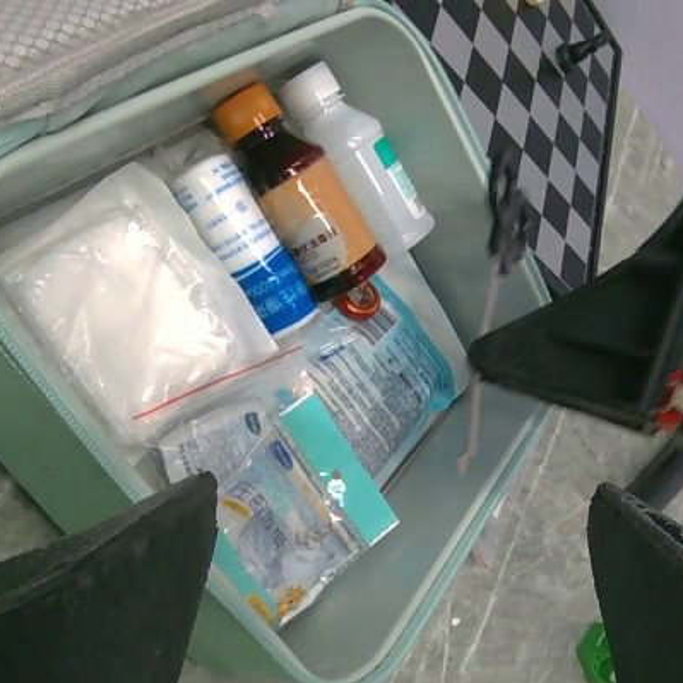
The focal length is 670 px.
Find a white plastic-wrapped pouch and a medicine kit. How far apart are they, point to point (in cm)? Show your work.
White plastic-wrapped pouch: pixel (118, 290), depth: about 26.2 cm
Medicine kit: pixel (329, 415), depth: about 31.4 cm
Difference across the image: about 9.0 cm
Depth difference = 31.4 - 26.2 = 5.2 cm
Distance = sqrt(difference across the image^2 + depth difference^2) = sqrt(9.0^2 + 5.2^2) = 10.4 cm
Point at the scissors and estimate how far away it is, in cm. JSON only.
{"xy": [516, 218], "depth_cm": 31.9}
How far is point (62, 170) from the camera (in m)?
0.24
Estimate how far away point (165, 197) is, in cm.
28.3
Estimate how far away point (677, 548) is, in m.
0.10
